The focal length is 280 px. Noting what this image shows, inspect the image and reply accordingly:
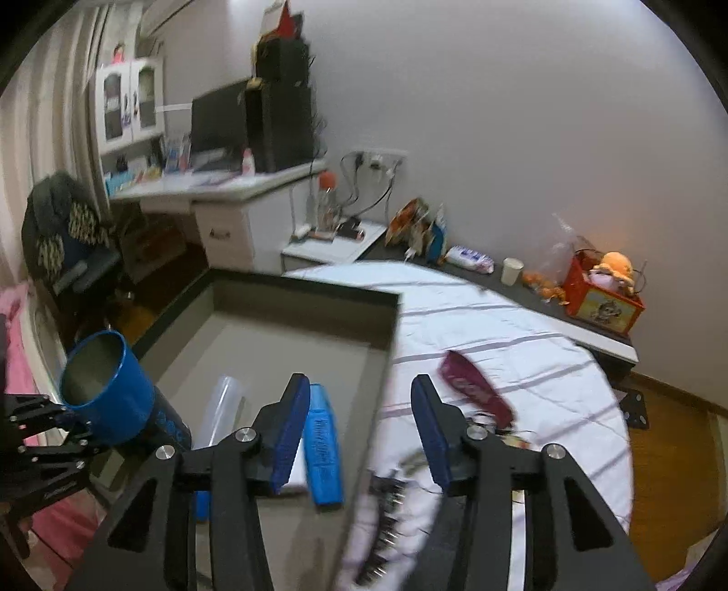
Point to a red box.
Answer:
(601, 300)

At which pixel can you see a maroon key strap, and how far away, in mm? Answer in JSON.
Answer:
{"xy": [476, 391], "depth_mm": 233}

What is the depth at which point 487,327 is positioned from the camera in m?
0.319

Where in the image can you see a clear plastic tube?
[219,409]

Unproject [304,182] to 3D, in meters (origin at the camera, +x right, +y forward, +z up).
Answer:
(-0.224, 1.056, 0.533)

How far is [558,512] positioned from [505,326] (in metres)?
0.311

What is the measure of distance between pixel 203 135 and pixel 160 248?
1.125 metres

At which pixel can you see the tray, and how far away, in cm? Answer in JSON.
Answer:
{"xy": [291, 291], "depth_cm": 29.7}

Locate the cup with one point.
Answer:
(107, 387)

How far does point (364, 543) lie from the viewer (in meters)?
0.145

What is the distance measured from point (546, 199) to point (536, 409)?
0.955 m

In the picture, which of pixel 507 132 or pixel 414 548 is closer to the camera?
pixel 414 548

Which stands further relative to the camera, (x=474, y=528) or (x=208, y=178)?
(x=208, y=178)

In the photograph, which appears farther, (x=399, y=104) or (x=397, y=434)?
(x=399, y=104)

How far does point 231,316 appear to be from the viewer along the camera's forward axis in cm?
31.9

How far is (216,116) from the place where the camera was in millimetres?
1018

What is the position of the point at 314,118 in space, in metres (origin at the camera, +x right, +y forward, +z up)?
(-0.198, 1.014, 0.854)

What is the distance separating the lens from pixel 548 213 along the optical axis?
84.8cm

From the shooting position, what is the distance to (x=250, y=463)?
0.067 metres

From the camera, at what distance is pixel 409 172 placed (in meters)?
1.026

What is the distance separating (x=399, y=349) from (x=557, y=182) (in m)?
0.987

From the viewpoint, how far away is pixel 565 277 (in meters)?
0.930

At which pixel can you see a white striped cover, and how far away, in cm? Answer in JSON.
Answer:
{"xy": [523, 346], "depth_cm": 29.2}
